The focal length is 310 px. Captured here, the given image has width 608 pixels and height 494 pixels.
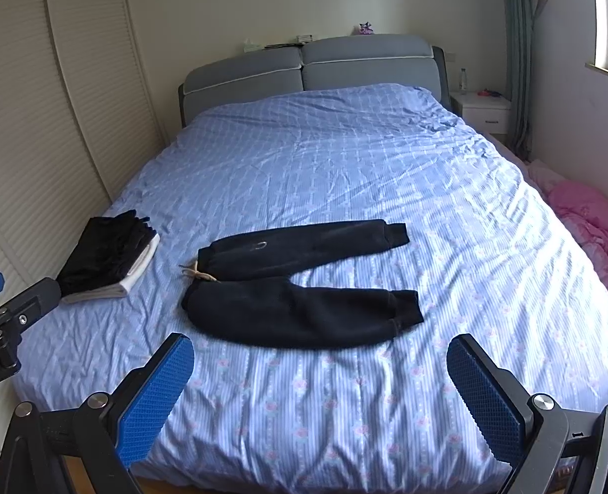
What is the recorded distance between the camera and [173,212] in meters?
1.006

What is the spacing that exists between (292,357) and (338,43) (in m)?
1.994

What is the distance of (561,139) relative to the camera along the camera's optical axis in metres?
1.294

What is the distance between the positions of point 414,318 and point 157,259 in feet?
2.285

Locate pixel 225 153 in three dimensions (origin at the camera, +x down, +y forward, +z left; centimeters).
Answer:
(-43.4, 136.1, 37.0)

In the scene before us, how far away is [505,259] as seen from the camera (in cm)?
59.1

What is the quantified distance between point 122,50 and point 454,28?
2.601 m

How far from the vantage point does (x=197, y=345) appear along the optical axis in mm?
585

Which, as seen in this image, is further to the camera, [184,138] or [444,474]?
[184,138]

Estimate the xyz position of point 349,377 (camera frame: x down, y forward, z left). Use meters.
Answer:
(0.223, 0.491, -0.075)

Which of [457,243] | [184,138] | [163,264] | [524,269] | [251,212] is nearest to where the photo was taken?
[524,269]

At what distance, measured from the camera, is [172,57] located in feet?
6.670

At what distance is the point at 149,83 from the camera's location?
85.84 inches

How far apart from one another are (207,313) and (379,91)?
4.996 feet

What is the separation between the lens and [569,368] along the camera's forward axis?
37.0cm

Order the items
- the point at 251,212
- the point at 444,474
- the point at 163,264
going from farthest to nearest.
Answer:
the point at 251,212
the point at 163,264
the point at 444,474

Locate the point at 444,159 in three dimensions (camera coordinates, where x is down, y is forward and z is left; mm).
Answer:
(-309, 976, -492)

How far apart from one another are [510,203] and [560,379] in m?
0.538

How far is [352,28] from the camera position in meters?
1.800

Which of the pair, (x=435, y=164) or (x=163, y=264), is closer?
(x=163, y=264)

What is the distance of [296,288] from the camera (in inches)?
24.84

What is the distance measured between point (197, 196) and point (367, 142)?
0.693 m

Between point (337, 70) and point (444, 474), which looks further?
point (337, 70)
